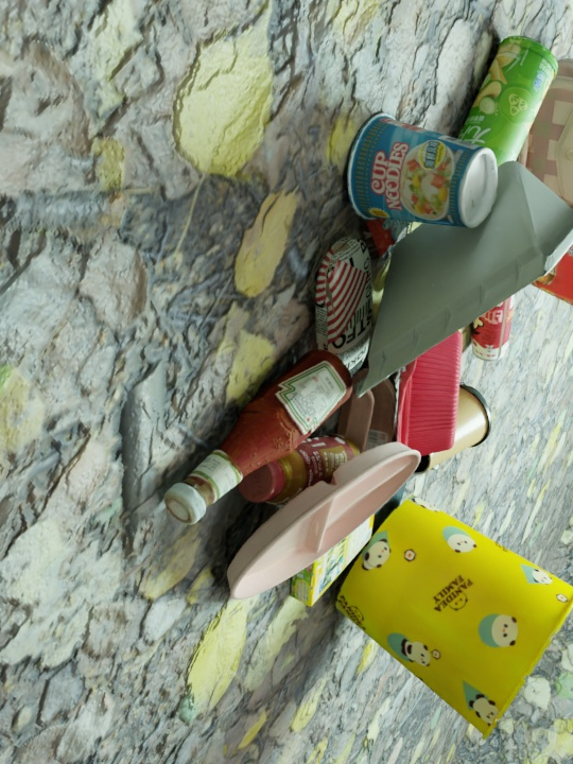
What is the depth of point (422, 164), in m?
0.822
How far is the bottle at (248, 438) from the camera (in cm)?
83.8
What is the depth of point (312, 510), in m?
0.948
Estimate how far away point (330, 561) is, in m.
1.128
